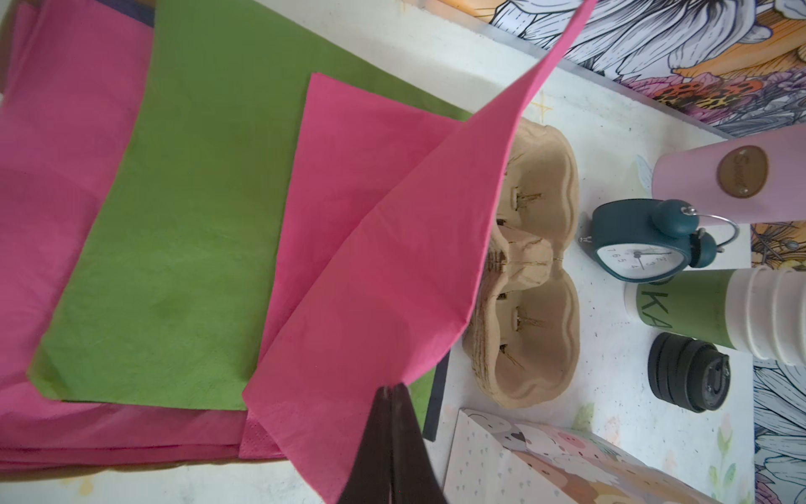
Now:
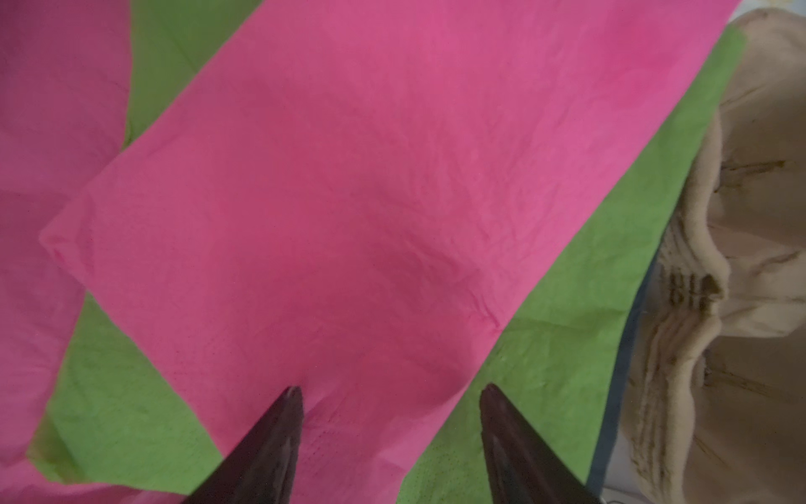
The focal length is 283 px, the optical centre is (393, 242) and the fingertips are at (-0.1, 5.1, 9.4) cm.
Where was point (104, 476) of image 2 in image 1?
[90, 394]
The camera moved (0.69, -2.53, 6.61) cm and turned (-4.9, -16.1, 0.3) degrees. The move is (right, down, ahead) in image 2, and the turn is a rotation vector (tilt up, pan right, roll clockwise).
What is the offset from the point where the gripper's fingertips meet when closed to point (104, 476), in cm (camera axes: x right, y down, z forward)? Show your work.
Match in image 1: (90, 394)
Lens distortion: small
Corrected for the turn = (90, 394) rotated by (4.9, 16.1, -0.3) degrees = (231, 338)
Shift in y = 338 − 476 = -138 px
Pixels from centre = 338 − 242 = 96 px
Depth = (focal length × move down − pixels from centre × move ahead) / shift = (283 × (-2.53) − 96 × 6.61) / (-138) = (-715.99 − 634.56) / (-138) = -1350.55 / (-138) = 9.8 cm
Right of the camera ≈ -10.0 cm
Down from the camera ≈ 7.6 cm
Offset = (right, down, depth) − fingertips = (-10.0, 7.6, 9.8) − (-0.1, 5.1, 9.4) = (-9.9, 2.5, 0.4) cm
Is that point where the fingertips would close? no
